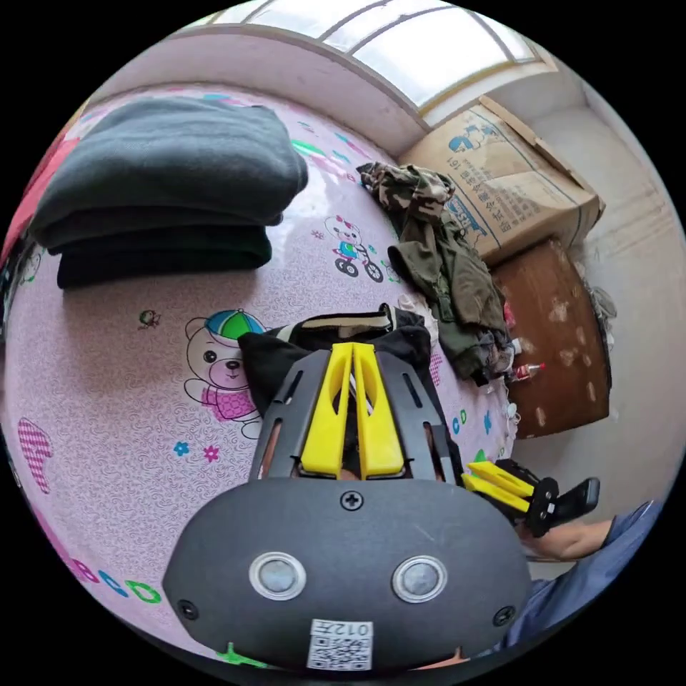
Q: Estimate depth: the spot at pixel (x=256, y=359). [cm] Roughly is fine. Format: JSON
A: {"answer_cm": 20}
Q: Depth estimate for the spot at pixel (x=216, y=322), please. [cm] Roughly is fine. Format: JSON
A: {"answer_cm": 21}
Q: Okay, the spot at pixel (x=522, y=374) versus the spot at pixel (x=444, y=374): which one's closer to the camera? Format: JSON
A: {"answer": "spot at pixel (x=444, y=374)"}
Q: the spot at pixel (x=378, y=209) further from lens than the spot at pixel (x=285, y=256)
Format: JSON
A: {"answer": true}
